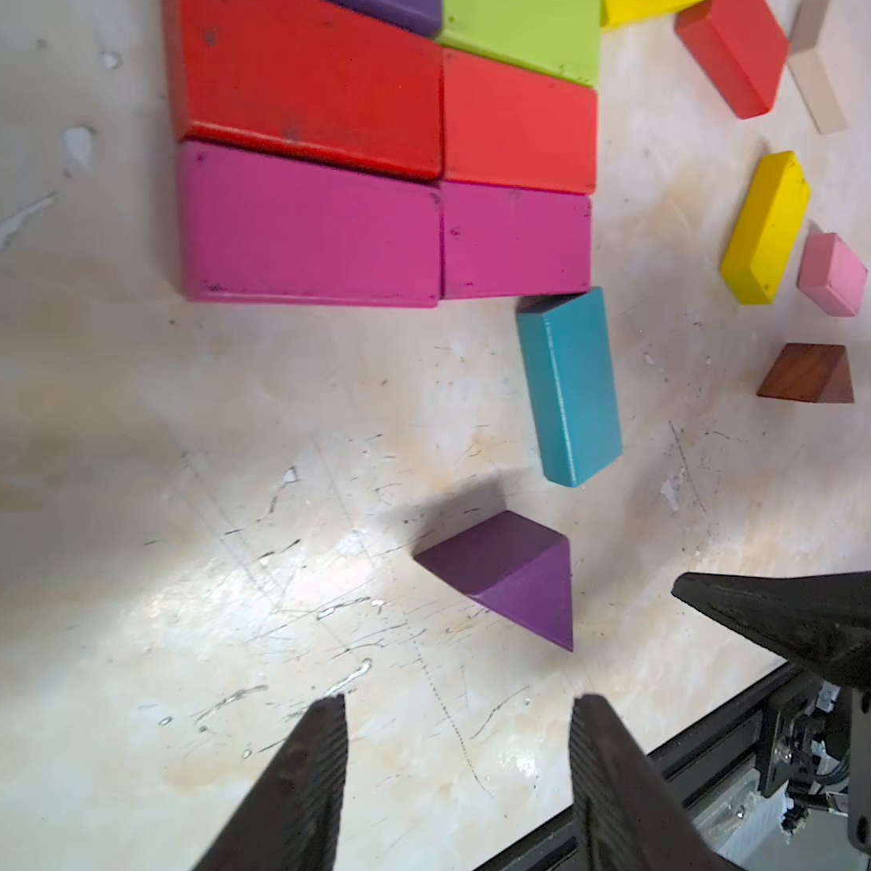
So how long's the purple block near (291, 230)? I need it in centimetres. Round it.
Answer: 6
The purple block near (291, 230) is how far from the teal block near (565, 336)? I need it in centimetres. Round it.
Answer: 9
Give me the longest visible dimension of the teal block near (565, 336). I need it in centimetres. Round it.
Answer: 6
